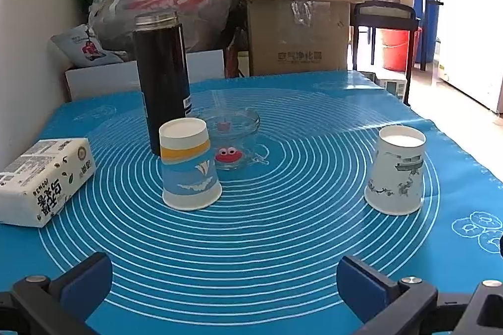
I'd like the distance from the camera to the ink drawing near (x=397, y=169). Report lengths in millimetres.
342 mm
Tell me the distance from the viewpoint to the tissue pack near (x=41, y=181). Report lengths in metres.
0.37 m
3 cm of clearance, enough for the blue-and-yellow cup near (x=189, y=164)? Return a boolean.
false
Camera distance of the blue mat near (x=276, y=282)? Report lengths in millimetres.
303 mm
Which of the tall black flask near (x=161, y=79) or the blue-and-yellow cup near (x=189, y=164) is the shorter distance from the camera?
the blue-and-yellow cup
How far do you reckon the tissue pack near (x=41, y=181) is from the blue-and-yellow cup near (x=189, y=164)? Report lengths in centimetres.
17 cm
